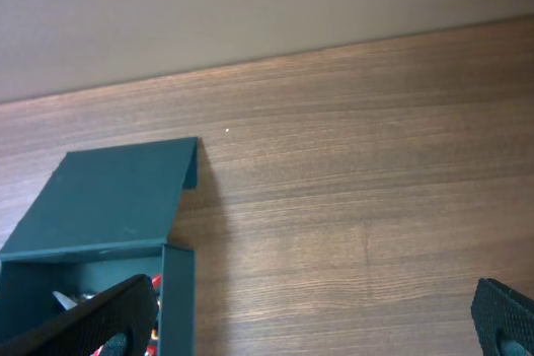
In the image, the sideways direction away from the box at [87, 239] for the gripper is right.
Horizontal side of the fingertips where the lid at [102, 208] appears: left
